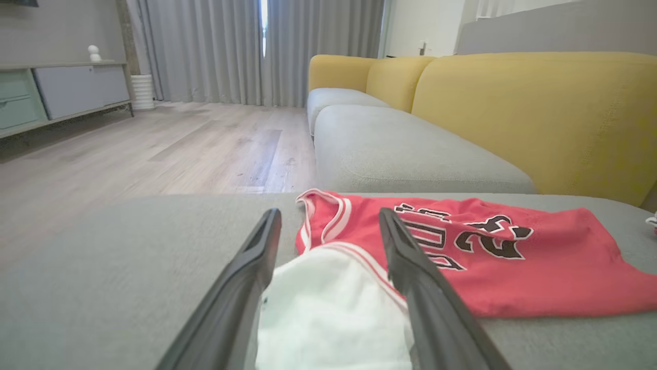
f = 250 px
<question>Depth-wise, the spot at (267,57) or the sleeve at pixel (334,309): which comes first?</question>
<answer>The sleeve at pixel (334,309).</answer>
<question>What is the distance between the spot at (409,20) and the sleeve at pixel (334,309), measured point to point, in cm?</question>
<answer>Approximately 290.8 cm.</answer>
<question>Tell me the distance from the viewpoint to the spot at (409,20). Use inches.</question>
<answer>Approximately 92.9 in.</answer>
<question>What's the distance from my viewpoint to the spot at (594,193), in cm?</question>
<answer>Approximately 62.9 cm.</answer>
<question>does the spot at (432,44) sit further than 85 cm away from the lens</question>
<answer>Yes.</answer>
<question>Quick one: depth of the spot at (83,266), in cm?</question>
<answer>Approximately 24.7 cm.</answer>
